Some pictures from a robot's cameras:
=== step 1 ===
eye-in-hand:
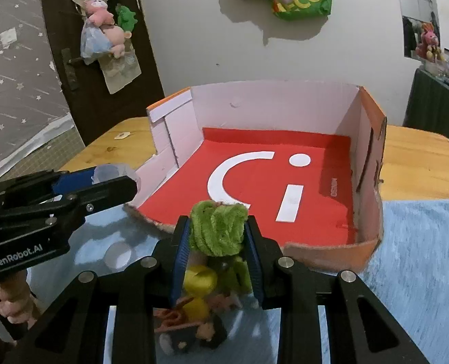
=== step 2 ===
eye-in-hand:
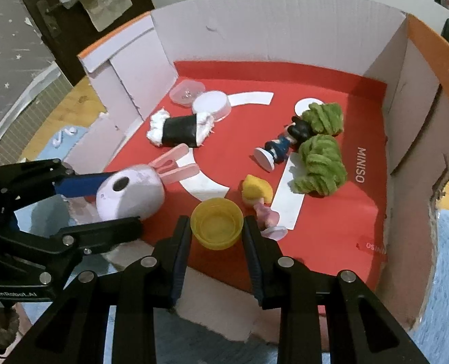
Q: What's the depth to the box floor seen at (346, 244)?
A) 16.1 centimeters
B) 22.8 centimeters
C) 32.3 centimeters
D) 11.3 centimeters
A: D) 11.3 centimeters
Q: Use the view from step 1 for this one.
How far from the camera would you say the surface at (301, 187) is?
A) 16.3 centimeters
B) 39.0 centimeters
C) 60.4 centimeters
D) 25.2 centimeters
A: D) 25.2 centimeters
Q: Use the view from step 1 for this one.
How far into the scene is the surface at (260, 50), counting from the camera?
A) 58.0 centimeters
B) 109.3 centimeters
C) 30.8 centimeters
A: B) 109.3 centimeters
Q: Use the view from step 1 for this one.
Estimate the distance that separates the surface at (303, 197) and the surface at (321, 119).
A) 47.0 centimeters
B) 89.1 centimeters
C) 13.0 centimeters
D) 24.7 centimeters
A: C) 13.0 centimeters
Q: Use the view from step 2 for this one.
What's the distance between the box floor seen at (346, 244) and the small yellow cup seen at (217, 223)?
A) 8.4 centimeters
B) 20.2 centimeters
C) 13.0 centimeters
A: A) 8.4 centimeters
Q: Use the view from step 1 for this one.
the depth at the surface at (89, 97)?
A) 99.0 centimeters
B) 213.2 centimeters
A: A) 99.0 centimeters
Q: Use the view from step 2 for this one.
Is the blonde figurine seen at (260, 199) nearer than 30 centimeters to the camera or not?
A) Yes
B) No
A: A) Yes
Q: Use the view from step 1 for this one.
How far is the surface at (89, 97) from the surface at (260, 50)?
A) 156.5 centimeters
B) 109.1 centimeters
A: B) 109.1 centimeters
